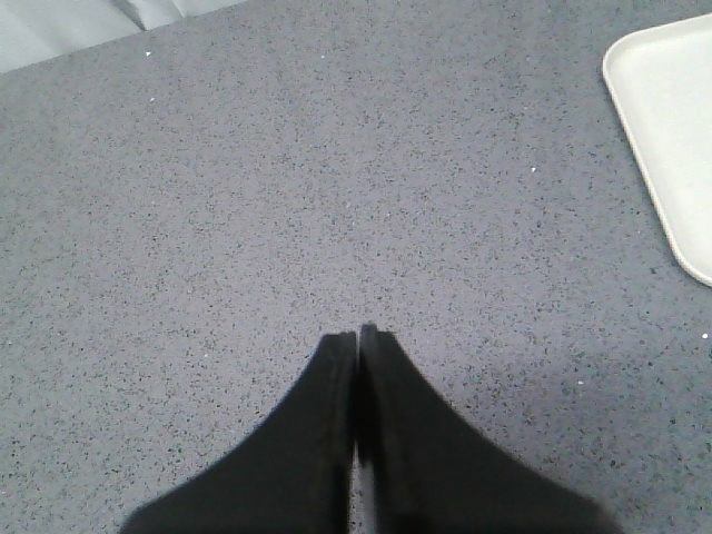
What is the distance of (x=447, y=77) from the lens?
0.477m

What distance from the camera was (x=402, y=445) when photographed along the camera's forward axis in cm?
7.5

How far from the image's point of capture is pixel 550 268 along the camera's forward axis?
368mm

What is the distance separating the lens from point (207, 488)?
6.5 centimetres

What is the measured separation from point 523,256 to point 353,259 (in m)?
0.123

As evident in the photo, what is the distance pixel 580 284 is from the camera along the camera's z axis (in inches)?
14.05

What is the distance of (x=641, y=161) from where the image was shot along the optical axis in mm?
375

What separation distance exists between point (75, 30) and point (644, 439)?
2.256ft

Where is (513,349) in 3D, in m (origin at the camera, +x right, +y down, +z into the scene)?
(0.100, 0.069, 0.349)

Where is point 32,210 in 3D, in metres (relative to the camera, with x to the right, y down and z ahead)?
(-0.321, -0.031, 0.544)

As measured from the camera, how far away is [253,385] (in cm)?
38.7

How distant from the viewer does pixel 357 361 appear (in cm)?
11.6

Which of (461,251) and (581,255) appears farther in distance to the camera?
(461,251)

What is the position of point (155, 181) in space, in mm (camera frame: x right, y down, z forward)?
(-190, -57, 516)

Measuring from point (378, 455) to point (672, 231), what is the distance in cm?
33.0

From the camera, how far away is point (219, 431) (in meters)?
0.378

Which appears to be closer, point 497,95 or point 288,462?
point 288,462

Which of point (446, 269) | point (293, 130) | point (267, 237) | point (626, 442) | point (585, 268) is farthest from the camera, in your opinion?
point (293, 130)

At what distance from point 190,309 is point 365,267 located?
145 mm

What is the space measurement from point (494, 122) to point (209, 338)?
0.280 m

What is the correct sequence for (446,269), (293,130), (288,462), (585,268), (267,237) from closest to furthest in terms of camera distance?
1. (288,462)
2. (585,268)
3. (446,269)
4. (267,237)
5. (293,130)

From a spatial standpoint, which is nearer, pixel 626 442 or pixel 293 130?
pixel 626 442

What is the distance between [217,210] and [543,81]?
29.3 centimetres
